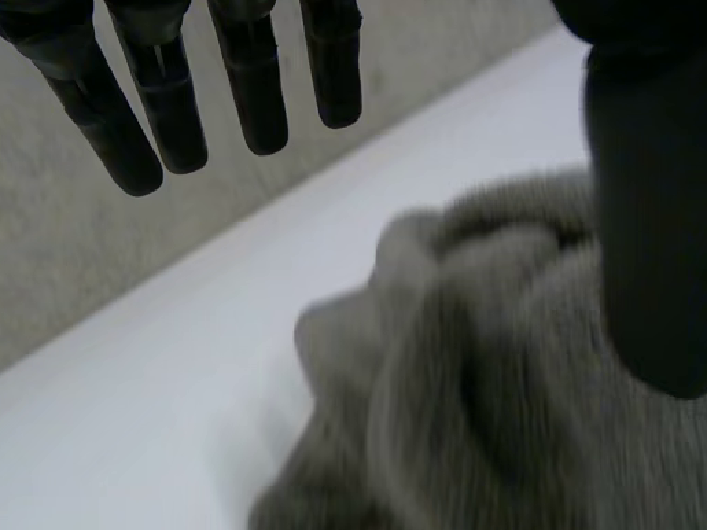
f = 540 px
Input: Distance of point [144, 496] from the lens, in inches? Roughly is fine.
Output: Its depth is about 11 inches.
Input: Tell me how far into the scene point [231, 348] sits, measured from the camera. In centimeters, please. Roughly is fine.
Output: Depth: 40 centimeters.
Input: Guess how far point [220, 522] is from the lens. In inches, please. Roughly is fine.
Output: 10 inches, roughly.
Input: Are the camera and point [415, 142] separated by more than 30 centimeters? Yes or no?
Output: yes
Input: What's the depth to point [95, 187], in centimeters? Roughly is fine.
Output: 66 centimeters from the camera.
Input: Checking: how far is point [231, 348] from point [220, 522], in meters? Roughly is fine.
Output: My estimate is 0.17 meters.
